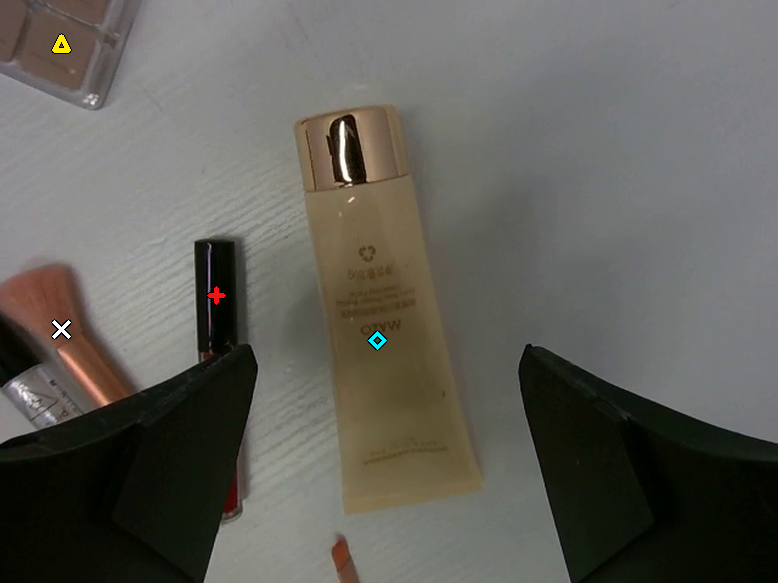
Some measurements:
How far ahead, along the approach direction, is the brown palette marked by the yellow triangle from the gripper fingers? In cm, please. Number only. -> 7.3
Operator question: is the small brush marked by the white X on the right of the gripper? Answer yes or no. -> no
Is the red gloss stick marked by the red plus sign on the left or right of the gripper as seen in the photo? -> left
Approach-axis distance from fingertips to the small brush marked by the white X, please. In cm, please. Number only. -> 1.4
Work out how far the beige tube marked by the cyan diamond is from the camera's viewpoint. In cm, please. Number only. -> 15.1
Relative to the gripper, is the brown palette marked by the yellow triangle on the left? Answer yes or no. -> yes
